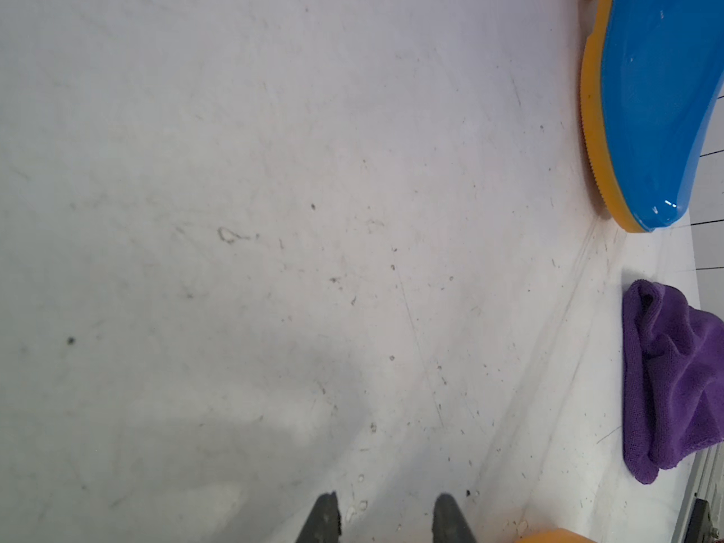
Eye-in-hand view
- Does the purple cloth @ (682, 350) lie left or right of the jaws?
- Easy: right.
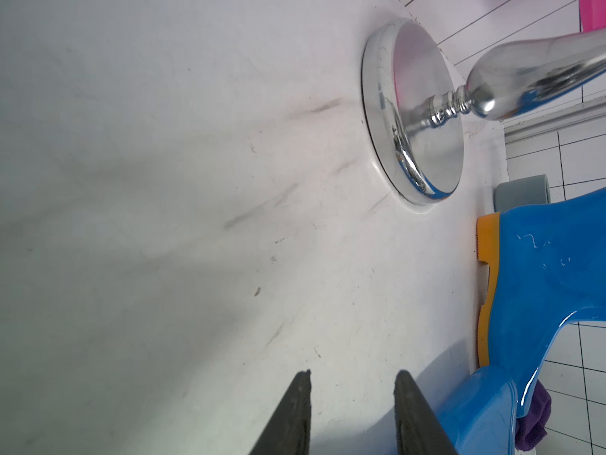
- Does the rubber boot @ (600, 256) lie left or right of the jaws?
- Easy: right.
